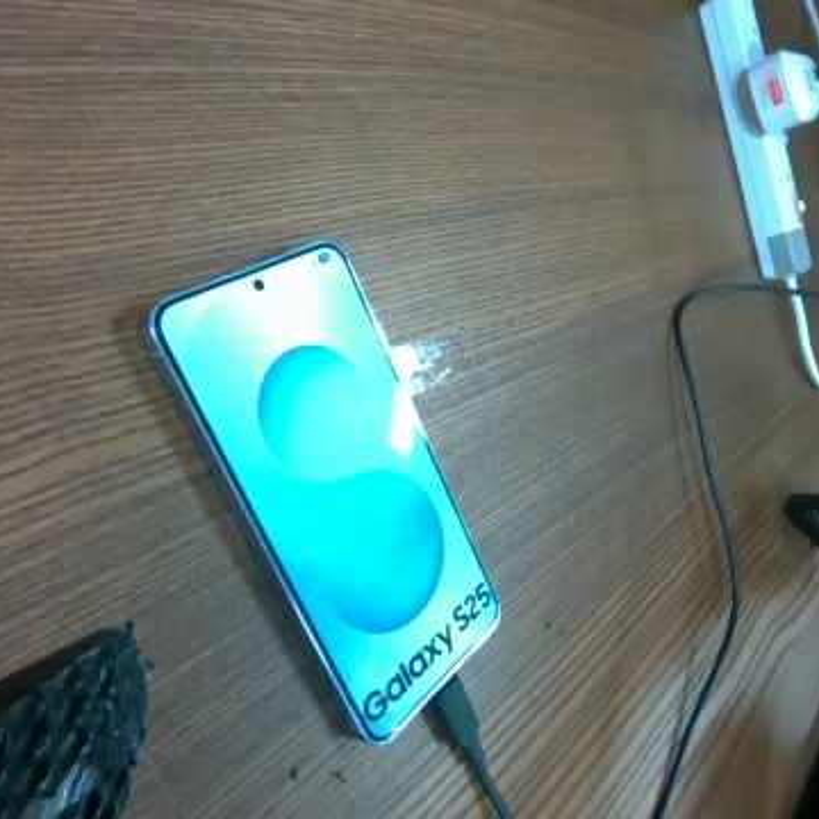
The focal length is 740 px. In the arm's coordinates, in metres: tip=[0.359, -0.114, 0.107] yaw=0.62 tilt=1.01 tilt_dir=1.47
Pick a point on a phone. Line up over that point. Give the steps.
Phone: at (269, 344)
Going straight down, the gripper lands at: (119, 627)
Offset right in the image ≈ 0.029 m
Offset up in the image ≈ 0.078 m
Image right, in the arm's axes = (cos(yaw), sin(yaw)) = (cos(0.62), sin(0.62)) = (0.814, 0.581)
Image up, in the arm's axes = (-sin(yaw), cos(yaw)) = (-0.581, 0.814)
Move = offset right × image right + offset up × image up = 0.029 × (0.814, 0.581) + 0.078 × (-0.581, 0.814) = (-0.022, 0.080) m
New position = tip + move = (0.359, -0.114) + (-0.022, 0.080) = (0.337, -0.034) m
Length of the move = √((-0.022)² + 0.080²) = 0.083 m
Lined up to begin with (within 0.02 m)? 0.083 ≥ 0.02, so no
